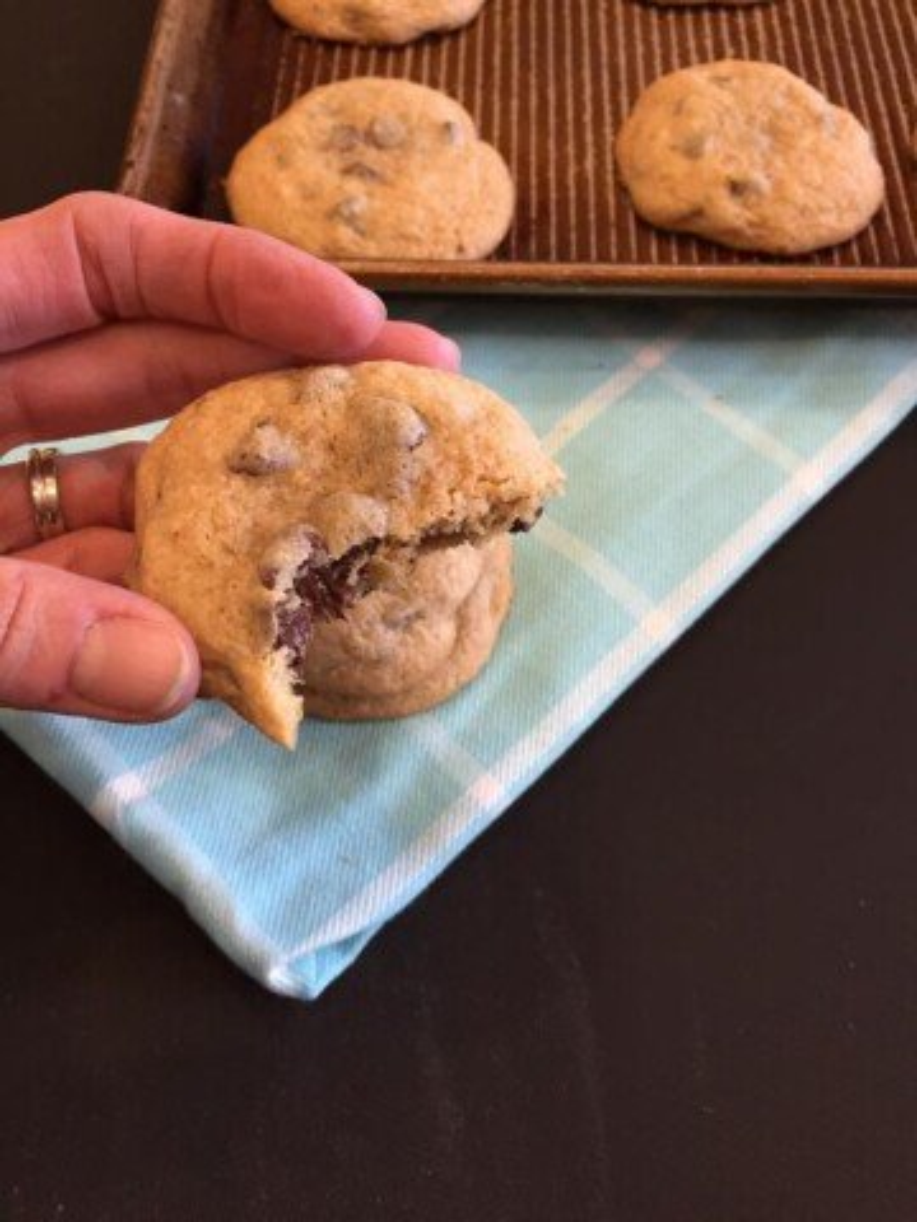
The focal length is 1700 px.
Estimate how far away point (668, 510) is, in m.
0.316
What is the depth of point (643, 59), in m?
0.390
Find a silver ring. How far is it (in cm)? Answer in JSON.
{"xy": [44, 492], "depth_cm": 30.0}
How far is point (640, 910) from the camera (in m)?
0.275
